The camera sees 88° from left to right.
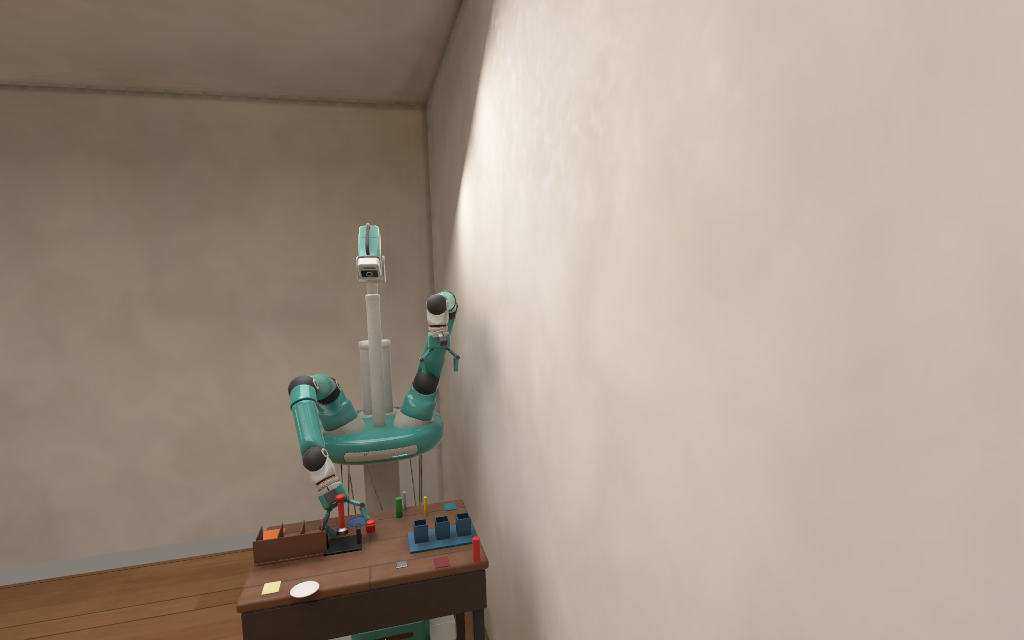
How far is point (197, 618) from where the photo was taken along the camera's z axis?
2.43m

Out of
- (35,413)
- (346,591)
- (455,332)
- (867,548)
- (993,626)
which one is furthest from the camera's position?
(35,413)

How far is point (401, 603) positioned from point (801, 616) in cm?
104.0

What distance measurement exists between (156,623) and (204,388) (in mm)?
1222

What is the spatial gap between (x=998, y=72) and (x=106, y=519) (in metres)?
3.99

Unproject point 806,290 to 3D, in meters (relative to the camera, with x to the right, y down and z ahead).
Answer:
(0.290, -0.029, 0.518)

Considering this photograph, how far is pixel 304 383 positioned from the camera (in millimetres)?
1715

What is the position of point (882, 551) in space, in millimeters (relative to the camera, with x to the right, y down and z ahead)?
(320, 200, 454)

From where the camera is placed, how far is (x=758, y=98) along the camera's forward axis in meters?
0.57

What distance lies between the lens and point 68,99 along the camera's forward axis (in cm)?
282.0

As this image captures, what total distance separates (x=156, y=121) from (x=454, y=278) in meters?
1.95

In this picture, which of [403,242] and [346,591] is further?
[403,242]

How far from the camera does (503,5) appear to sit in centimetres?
150.1

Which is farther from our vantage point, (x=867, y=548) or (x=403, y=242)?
(x=403, y=242)

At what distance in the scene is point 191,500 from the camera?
10.280ft

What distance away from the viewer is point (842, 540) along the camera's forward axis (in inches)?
19.42

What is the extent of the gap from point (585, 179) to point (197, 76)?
264.4 centimetres

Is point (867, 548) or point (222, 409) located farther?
point (222, 409)

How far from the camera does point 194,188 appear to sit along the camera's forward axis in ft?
9.87

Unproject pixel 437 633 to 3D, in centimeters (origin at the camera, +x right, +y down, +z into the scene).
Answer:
(-29.4, 123.8, 207.9)

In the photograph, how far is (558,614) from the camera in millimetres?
1318

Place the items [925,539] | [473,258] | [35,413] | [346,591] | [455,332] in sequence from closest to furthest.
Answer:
[925,539]
[346,591]
[473,258]
[455,332]
[35,413]

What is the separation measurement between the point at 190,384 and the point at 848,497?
134.11 inches
